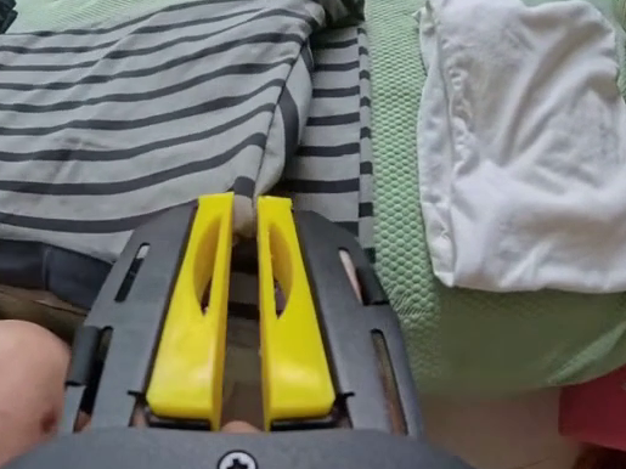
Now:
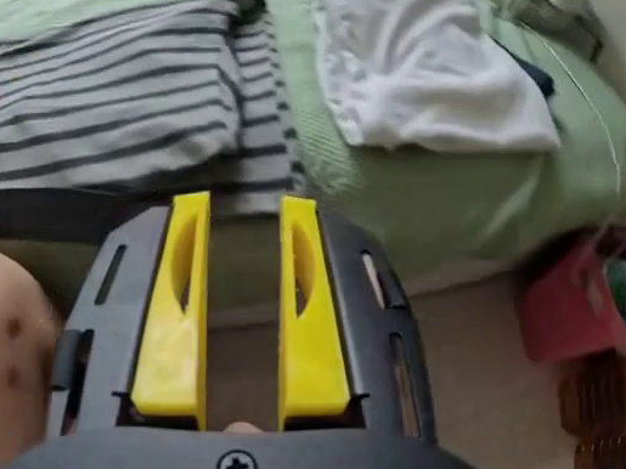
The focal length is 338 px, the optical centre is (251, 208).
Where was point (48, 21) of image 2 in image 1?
[104, 5]
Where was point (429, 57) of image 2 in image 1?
[558, 148]
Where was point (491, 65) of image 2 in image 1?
[625, 163]
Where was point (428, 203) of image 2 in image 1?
[504, 345]
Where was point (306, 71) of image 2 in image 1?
[403, 136]
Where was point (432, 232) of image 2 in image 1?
[497, 373]
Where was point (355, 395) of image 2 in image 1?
on the gripper
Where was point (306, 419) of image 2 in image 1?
on the gripper
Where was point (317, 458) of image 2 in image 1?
on the gripper
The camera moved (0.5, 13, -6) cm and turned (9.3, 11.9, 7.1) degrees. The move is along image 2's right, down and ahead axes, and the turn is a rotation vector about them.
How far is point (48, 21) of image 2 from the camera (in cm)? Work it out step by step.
In image 1: (104, 5)
Lens distortion: too large to triangulate
Depth ≈ 50.1 cm
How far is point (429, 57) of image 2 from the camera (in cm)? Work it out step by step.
In image 1: (558, 148)
Lens distortion: too large to triangulate
Depth ≈ 33.2 cm
